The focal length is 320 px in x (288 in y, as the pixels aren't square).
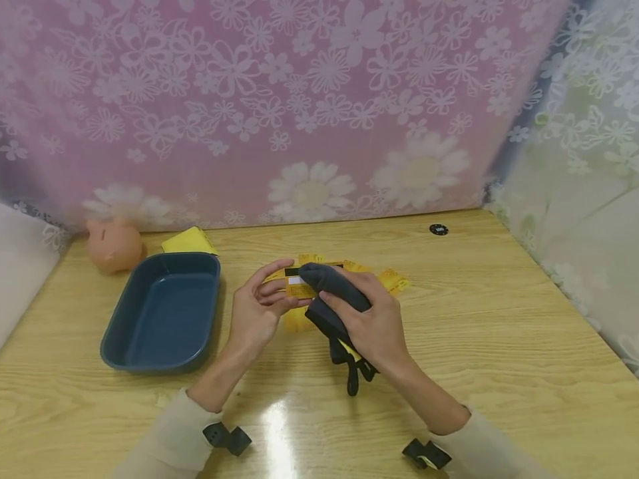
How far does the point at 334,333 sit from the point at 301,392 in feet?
0.467

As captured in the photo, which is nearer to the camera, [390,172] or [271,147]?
[271,147]

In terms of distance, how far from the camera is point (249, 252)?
67.7 centimetres

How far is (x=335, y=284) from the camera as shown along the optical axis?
1.336ft

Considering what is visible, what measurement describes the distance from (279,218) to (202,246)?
187mm

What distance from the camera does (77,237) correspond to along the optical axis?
0.695 meters

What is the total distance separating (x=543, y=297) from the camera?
0.624m

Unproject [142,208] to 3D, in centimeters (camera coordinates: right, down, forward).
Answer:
(-37.8, -7.4, 64.2)

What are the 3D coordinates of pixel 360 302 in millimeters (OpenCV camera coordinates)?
(48, 85, 402)

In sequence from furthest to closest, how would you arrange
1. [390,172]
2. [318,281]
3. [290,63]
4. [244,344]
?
[390,172]
[290,63]
[318,281]
[244,344]

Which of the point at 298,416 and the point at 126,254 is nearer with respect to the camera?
the point at 298,416

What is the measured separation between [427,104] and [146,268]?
606 mm

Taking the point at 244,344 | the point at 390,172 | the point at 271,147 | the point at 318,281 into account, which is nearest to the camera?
the point at 244,344

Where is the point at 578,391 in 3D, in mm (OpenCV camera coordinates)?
(357, 237, 503)

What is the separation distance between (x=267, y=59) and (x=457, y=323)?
559 mm

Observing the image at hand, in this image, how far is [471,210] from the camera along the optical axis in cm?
81.9

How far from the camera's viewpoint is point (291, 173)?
2.100 feet

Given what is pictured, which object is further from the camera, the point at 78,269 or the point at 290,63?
the point at 78,269

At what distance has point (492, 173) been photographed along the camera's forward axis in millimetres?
745

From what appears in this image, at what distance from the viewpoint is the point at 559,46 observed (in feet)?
1.845

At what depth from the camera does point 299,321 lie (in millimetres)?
560

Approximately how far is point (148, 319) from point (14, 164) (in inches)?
15.89

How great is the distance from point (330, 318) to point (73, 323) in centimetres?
47.9
